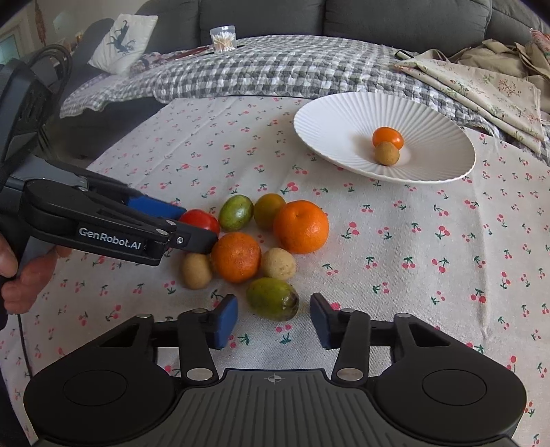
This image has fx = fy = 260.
which nearer the green mango-like fruit near column 272, row 298 or the small brown fruit near column 387, row 154 ... The green mango-like fruit
the green mango-like fruit near column 272, row 298 est. width ... 3.6 centimeters
nearest pick (the white plate, the orange tomato) ... The orange tomato
